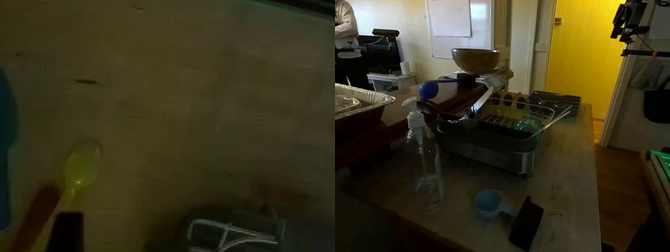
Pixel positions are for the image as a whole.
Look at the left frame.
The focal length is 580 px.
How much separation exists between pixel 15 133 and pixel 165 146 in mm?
146

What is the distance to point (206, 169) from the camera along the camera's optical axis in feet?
1.860

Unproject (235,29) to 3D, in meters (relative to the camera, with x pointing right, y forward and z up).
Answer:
(0.058, 0.516, 0.083)

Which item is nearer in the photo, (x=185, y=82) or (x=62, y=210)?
(x=185, y=82)

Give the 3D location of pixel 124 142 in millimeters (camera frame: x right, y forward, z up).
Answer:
(-42, 558, -16)

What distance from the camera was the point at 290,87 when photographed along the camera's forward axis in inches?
21.07

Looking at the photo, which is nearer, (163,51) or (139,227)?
(163,51)

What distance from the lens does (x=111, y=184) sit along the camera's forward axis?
575 mm

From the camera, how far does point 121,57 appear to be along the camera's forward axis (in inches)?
20.78

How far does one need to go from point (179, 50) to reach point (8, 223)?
253 millimetres

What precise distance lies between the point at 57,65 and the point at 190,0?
5.21 inches

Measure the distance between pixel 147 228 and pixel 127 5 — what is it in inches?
8.89

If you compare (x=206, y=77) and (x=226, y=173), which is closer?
(x=206, y=77)

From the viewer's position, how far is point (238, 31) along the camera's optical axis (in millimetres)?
517

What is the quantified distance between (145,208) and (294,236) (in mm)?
148

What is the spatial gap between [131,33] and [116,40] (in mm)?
15

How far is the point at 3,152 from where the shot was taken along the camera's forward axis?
56.3cm

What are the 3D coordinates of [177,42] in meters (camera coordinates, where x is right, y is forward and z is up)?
(0.008, 0.522, 0.073)

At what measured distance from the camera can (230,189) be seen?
0.574 metres

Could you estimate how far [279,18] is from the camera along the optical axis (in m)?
0.512

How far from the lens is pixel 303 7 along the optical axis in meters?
0.521
